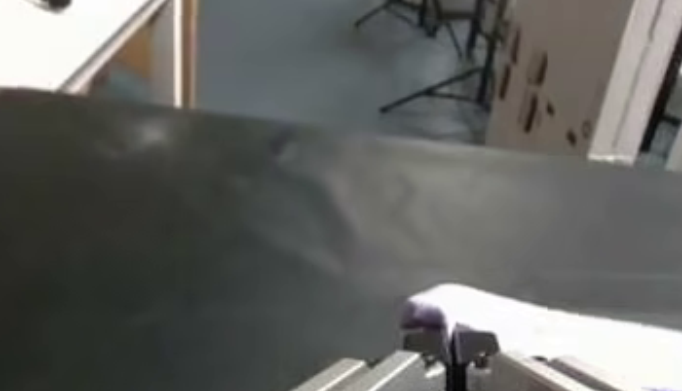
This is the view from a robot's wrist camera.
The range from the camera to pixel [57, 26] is 0.636m.
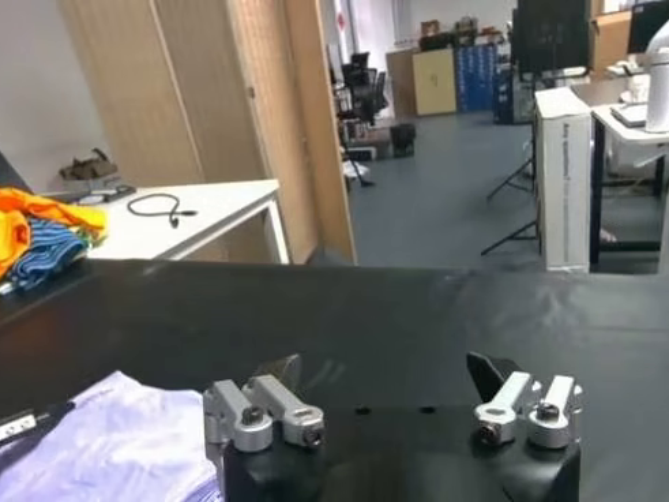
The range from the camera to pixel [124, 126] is 2.497m.
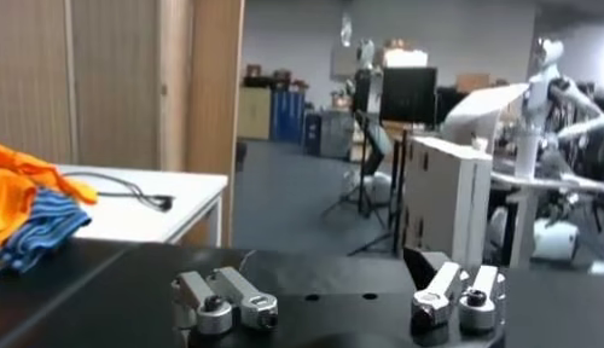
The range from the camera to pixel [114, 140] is 1.978m.
